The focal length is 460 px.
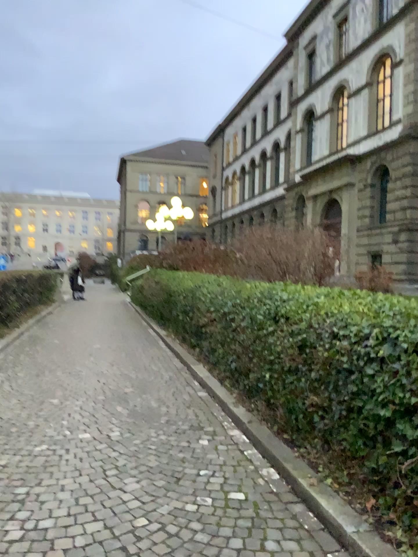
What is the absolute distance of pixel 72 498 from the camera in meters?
2.87

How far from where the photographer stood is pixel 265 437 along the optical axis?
12.3 ft

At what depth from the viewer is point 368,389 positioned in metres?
2.90

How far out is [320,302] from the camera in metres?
4.05

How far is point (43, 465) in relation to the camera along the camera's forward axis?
3348 mm

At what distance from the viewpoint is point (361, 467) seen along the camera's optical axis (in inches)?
113

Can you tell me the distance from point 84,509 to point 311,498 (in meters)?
1.38

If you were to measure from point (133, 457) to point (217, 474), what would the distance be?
0.69 m

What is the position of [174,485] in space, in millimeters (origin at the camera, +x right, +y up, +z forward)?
(-224, -1403, 3037)

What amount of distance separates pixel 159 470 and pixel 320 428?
120 cm

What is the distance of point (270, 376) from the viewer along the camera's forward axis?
439 centimetres

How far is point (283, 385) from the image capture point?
407 centimetres

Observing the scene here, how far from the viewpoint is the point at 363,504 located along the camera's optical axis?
266cm

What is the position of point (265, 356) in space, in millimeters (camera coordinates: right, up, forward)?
(561, -825, 4500)

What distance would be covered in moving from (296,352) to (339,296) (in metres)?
0.67

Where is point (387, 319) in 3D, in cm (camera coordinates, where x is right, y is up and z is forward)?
(119, -32, 306)
